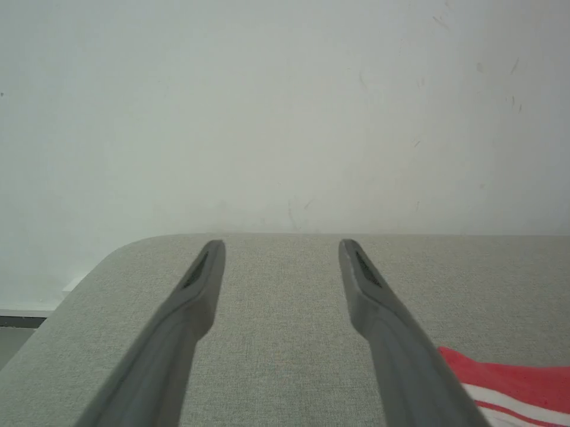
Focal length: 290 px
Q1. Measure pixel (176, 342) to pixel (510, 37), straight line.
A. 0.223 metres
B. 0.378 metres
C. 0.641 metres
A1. C. 0.641 metres

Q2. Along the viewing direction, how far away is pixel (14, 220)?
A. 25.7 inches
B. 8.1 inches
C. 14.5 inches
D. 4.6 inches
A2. A. 25.7 inches

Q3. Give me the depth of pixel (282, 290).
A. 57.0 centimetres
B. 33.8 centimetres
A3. B. 33.8 centimetres

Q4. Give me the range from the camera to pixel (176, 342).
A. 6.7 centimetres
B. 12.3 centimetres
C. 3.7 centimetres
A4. A. 6.7 centimetres

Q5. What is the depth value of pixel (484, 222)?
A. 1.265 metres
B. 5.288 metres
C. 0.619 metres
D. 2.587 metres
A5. C. 0.619 metres

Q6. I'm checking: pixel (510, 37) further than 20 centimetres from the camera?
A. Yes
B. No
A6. A. Yes

